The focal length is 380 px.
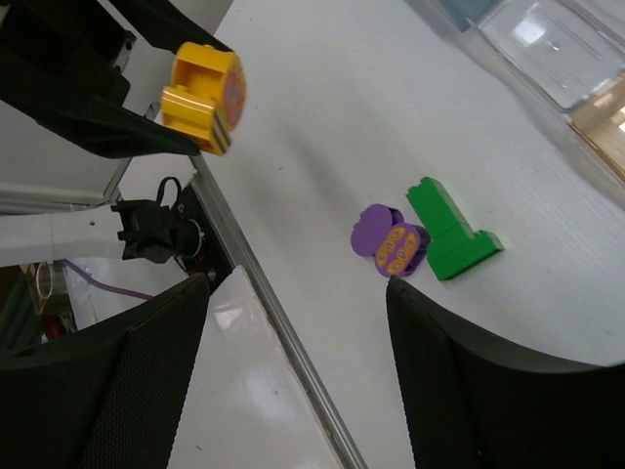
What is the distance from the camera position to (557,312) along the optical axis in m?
0.342

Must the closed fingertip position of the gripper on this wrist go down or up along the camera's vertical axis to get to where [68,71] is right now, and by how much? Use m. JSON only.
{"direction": "up", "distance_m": 0.122}

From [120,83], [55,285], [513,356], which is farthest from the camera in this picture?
[55,285]

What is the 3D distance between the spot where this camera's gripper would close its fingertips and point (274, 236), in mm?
417

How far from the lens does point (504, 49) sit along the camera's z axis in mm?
379

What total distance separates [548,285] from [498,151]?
0.137 meters

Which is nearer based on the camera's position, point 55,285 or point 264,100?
point 264,100

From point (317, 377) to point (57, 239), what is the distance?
380 millimetres

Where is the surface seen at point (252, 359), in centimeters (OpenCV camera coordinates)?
(-9.1, 17.9, 57.5)

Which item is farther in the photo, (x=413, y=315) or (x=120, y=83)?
(x=120, y=83)

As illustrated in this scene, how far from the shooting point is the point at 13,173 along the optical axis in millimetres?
764

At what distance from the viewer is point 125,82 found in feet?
0.912

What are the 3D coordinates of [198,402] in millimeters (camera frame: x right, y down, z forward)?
(-196, 278, 654)

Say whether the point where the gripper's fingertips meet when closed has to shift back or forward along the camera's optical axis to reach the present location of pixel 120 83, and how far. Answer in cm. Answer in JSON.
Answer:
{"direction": "forward", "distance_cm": 12.5}

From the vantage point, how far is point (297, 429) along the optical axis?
51.6 cm

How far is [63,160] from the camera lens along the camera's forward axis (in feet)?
2.617

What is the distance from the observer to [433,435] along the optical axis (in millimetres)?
94

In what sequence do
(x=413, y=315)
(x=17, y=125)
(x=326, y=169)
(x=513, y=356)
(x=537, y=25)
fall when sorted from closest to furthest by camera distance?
(x=513, y=356), (x=413, y=315), (x=537, y=25), (x=326, y=169), (x=17, y=125)

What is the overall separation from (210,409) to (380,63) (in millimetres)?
584

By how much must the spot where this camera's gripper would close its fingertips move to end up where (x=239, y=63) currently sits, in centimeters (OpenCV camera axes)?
(-4.0, -12.8, 9.0)

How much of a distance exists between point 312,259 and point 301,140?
169mm

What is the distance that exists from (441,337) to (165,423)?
81mm

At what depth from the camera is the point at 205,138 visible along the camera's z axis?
0.775 ft

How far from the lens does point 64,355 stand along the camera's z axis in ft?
0.238

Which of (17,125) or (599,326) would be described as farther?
(17,125)

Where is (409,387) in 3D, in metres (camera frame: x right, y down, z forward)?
(0.029, 0.045, 0.115)

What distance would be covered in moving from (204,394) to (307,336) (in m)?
0.253
